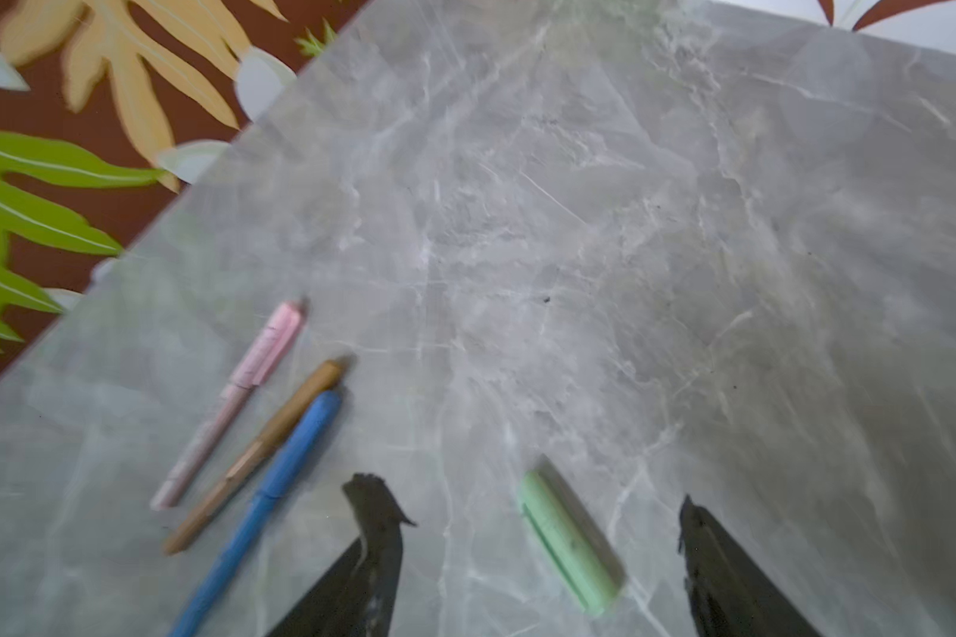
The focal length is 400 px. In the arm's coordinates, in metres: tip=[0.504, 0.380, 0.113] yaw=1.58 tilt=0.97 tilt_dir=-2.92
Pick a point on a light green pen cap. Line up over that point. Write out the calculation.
Light green pen cap: pixel (568, 542)
Where the gripper would land: (597, 526)
Error right in the image ≈ -0.012 m
Error up in the image ≈ -0.005 m
Image right, in the arm's axes = (cos(yaw), sin(yaw)) = (cos(1.58), sin(1.58)) = (-0.009, 1.000)
Image up, in the arm's axes = (-sin(yaw), cos(yaw)) = (-1.000, -0.009)
Move = error right × image right + error up × image up = -0.012 × (-0.009, 1.000) + (-0.005) × (-1.000, -0.009) = (0.005, -0.012) m
New position = tip + move = (0.504, 0.380) + (0.005, -0.012) = (0.509, 0.368) m
Distance to move = √(0.005² + (-0.012)²) = 0.013 m
Lined up before moving (within 0.02 m)? 0.013 < 0.02, so yes
